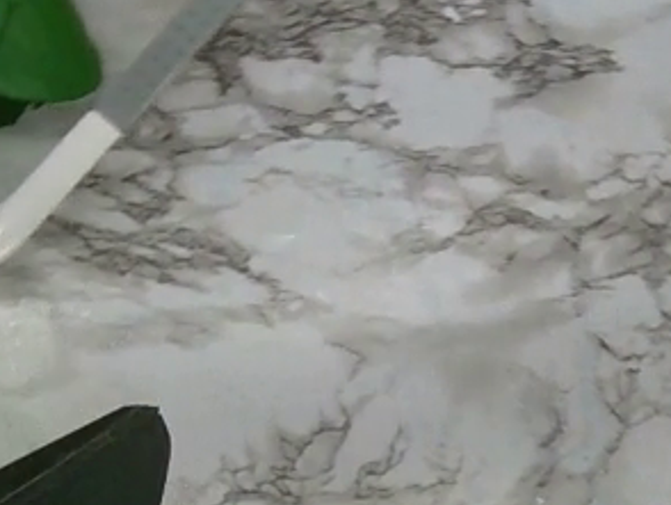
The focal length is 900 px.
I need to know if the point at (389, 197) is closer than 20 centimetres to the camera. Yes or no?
No.
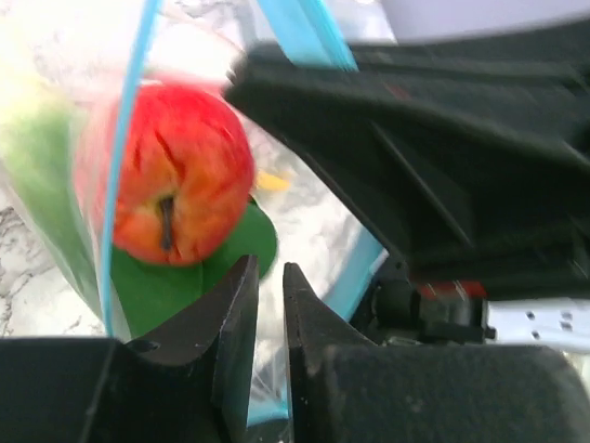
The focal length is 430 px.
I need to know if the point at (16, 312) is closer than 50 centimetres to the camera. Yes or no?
Yes.
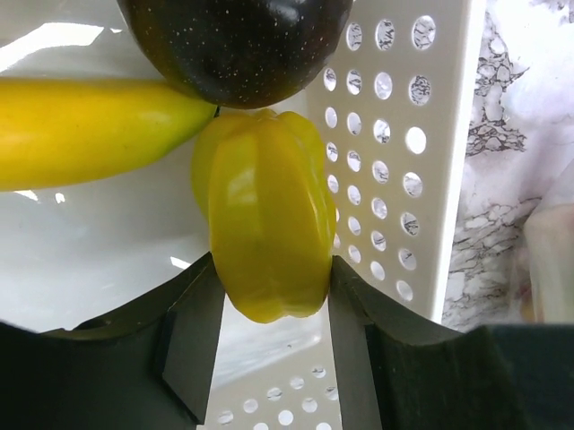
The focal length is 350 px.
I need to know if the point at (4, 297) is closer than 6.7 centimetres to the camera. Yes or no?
No.
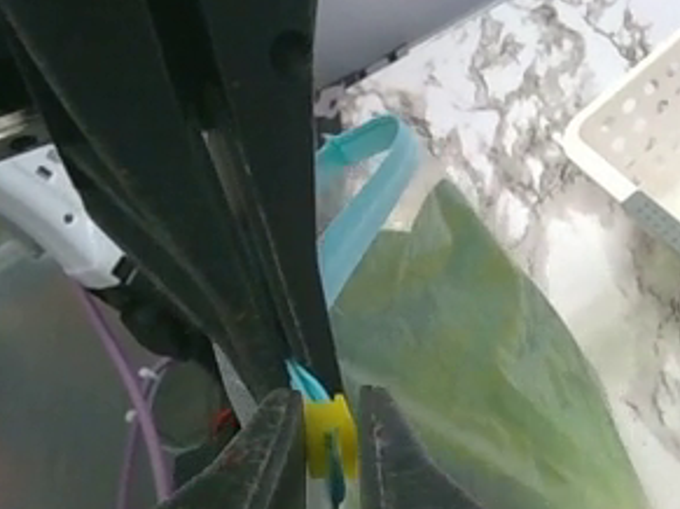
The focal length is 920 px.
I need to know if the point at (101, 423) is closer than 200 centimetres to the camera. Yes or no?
Yes.
